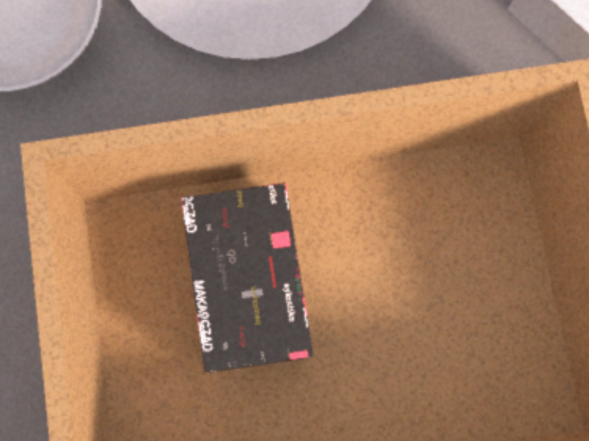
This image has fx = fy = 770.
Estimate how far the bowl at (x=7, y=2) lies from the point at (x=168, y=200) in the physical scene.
My estimate is 221 mm.
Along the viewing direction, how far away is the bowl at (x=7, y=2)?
Looks like 640 mm.
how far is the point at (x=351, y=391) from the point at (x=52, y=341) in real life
Around 232 mm, point to point.
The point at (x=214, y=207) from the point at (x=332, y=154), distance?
That's roughly 107 mm.
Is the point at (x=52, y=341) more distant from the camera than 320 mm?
Yep
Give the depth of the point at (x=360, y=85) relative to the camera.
The point at (x=360, y=85) sits about 640 mm away.
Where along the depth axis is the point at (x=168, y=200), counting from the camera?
611 mm.
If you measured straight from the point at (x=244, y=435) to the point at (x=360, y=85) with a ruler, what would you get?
Close to 295 mm.
